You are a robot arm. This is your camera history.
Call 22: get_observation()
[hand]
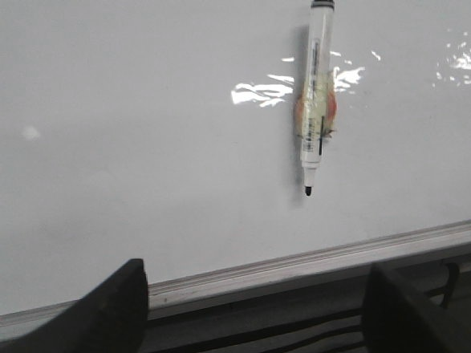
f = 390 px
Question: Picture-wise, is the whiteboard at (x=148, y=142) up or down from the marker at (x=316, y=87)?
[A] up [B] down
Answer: [B] down

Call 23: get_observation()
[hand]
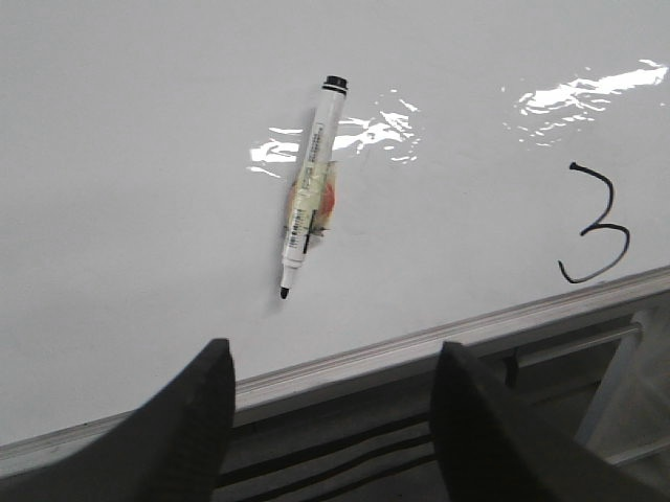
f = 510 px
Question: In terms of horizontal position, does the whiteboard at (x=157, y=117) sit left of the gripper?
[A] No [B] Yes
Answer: [B] Yes

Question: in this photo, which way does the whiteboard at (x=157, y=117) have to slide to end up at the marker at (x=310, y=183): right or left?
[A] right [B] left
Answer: [A] right

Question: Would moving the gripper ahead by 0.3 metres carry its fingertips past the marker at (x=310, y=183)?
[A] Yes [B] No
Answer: [A] Yes

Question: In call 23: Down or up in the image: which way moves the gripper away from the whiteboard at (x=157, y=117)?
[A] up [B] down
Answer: [B] down

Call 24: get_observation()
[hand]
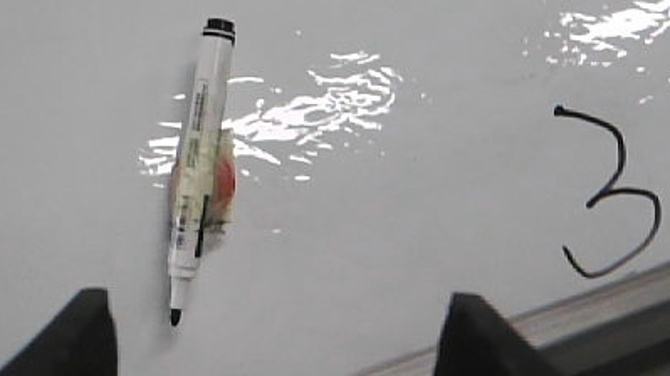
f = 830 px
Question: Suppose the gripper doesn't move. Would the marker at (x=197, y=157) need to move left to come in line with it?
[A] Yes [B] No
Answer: [B] No

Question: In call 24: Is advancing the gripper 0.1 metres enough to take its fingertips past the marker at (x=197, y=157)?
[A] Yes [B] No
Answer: [B] No

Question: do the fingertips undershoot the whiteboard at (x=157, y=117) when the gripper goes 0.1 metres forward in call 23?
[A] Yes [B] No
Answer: [A] Yes

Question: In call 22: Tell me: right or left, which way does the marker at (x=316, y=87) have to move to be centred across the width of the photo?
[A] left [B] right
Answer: [A] left

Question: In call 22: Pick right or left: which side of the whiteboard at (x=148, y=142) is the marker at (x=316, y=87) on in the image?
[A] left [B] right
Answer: [B] right

